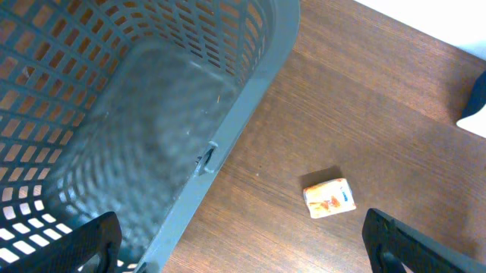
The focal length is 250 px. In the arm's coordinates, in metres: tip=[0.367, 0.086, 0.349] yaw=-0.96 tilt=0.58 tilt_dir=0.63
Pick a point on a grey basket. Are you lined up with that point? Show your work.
Grey basket: at (137, 76)
Where the gripper would land: (246, 180)
Offset right in the image ≈ -0.200 m
Offset up in the image ≈ 0.187 m
Image right, in the arm's axes = (cos(yaw), sin(yaw)) = (cos(-0.96), sin(-0.96)) = (0.574, -0.819)
Image up, in the arm's axes = (-sin(yaw), cos(yaw)) = (0.819, 0.574)
Move = offset right × image right + offset up × image up = -0.200 × (0.574, -0.819) + 0.187 × (0.819, 0.574) = (0.038, 0.271) m
Goal = tip + move = (0.367, 0.086) + (0.038, 0.271) = (0.405, 0.357) m
Distance to move = √(0.038² + 0.271²) = 0.274 m
Lined up (within 0.02 m)? 0.274 ≥ 0.02, so no
